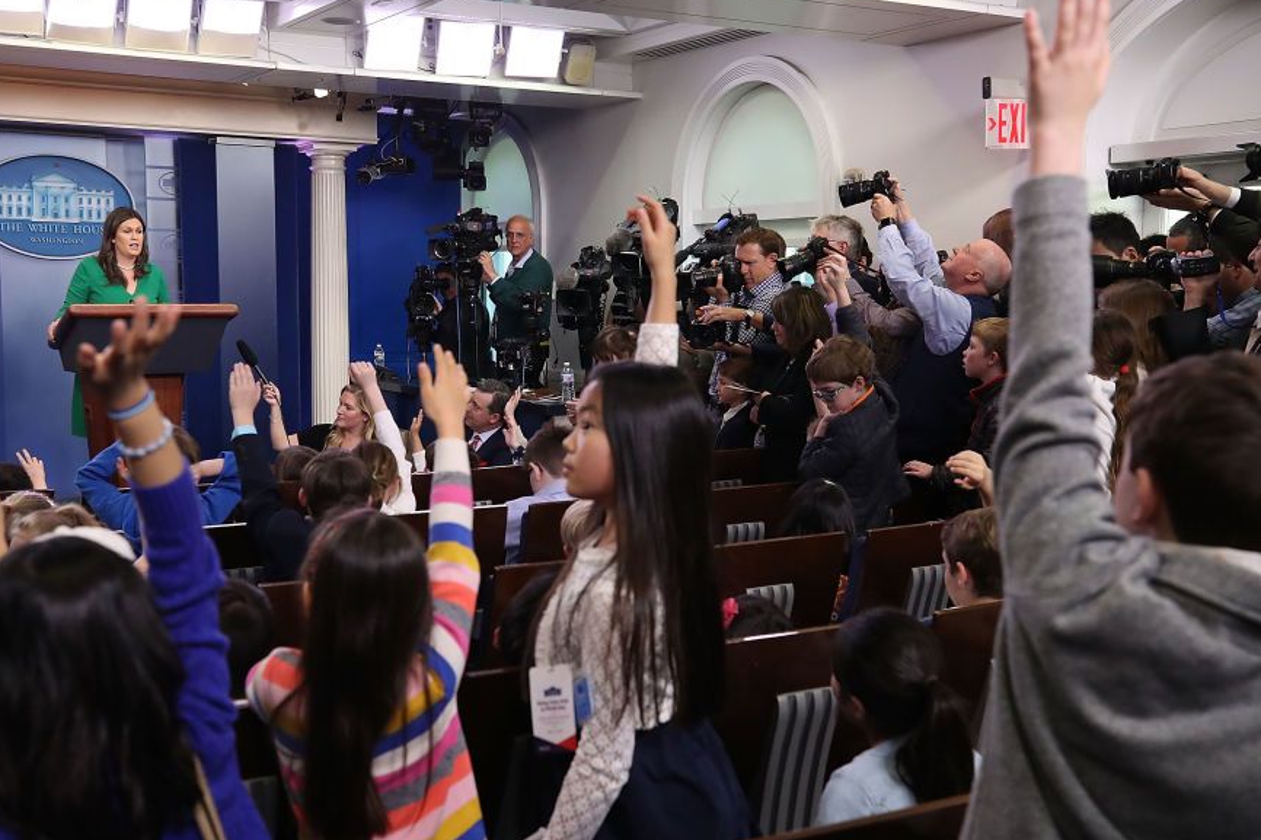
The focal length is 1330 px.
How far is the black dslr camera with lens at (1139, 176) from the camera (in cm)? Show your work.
Edge pixels: (1107, 186), (1179, 172)
True size ≈ 20.7 cm
Size in the image = √((1179 - 1107)² + (186 - 172)²) = 73 px
Distance from the camera = focal length × true size / size in the image = 1330 × 20.7 / 73 = 377.1 cm
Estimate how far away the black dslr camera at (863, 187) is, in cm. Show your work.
Edge pixels: (837, 193), (896, 183)
True size ≈ 22.7 cm
Size in the image = √((896 - 837)² + (193 - 183)²) = 60 px
Distance from the camera = focal length × true size / size in the image = 1330 × 22.7 / 60 = 503.2 cm
